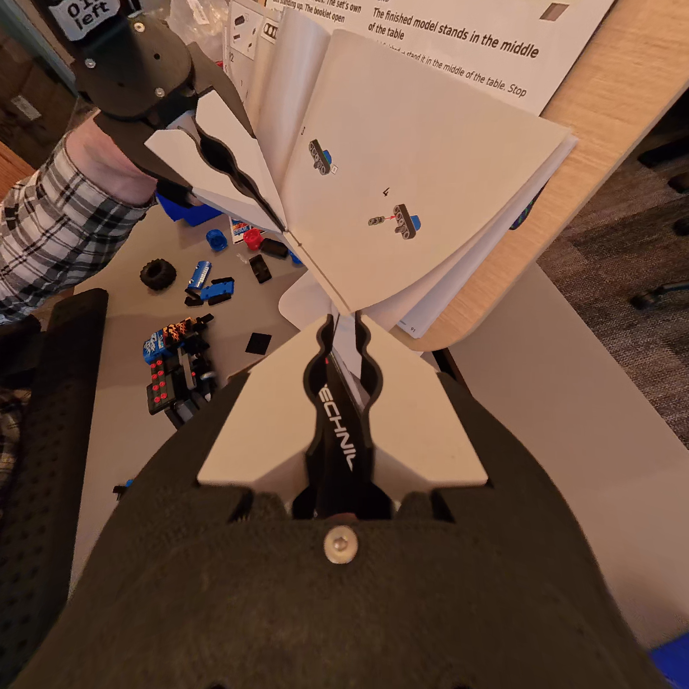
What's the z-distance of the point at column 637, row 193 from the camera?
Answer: approximately 123.1 cm
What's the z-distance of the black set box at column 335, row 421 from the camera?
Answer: approximately 16.5 cm
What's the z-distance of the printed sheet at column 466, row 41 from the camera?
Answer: approximately 15.1 cm
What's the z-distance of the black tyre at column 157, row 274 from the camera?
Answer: approximately 53.3 cm
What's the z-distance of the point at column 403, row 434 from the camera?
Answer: approximately 7.4 cm
